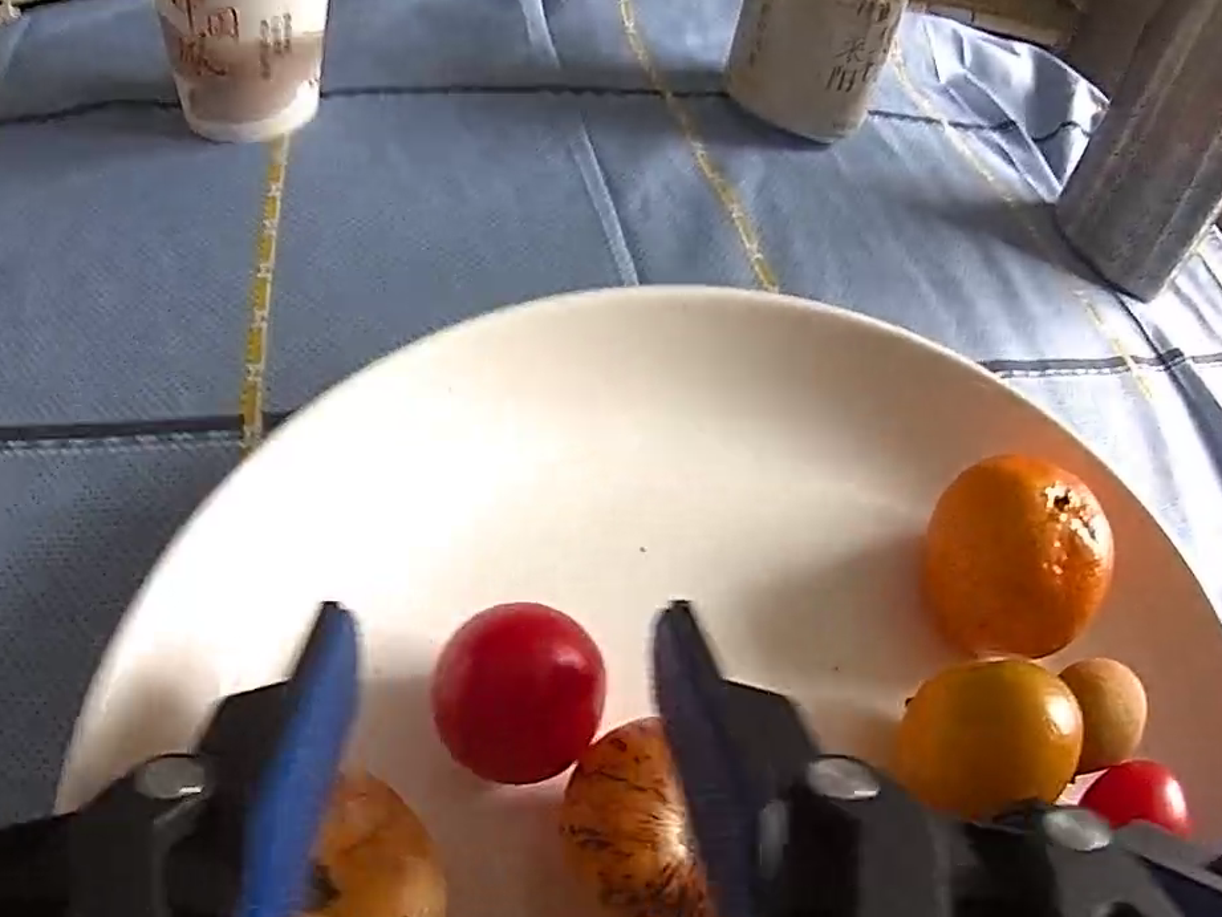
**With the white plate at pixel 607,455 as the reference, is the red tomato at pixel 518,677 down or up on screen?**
down

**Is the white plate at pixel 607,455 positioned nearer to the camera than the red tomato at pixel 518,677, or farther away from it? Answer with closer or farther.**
farther

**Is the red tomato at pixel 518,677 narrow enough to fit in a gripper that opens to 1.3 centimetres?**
no

